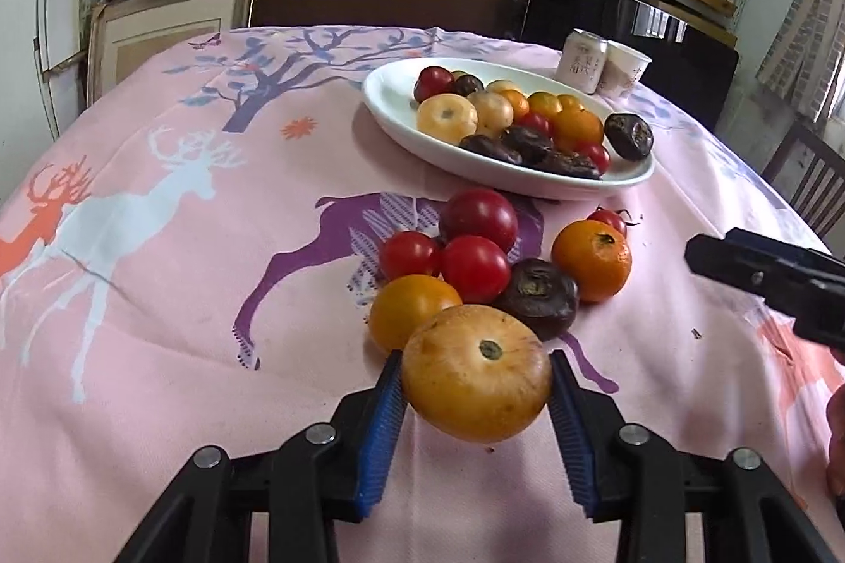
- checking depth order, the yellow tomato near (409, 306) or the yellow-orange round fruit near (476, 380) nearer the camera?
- The yellow-orange round fruit
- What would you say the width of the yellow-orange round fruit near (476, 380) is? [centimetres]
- Approximately 4.3 centimetres
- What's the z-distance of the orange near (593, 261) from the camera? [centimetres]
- Approximately 18.9 centimetres
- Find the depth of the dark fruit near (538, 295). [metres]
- Approximately 0.178 metres
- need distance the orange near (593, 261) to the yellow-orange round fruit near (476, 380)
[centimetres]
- Approximately 11.2 centimetres
